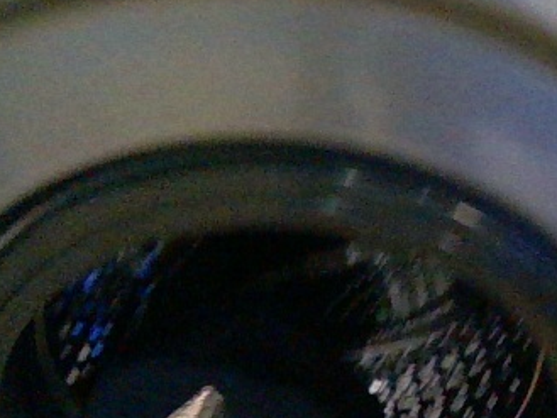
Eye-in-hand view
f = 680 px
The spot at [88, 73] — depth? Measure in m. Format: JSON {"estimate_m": 0.252}
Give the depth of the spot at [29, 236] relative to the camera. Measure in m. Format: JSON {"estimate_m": 0.295}
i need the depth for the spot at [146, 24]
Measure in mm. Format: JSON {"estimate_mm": 240}
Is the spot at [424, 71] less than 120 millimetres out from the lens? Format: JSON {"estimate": false}
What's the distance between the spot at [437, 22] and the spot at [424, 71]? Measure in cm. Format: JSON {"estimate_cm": 1.7}
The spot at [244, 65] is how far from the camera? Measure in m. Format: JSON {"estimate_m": 0.244}
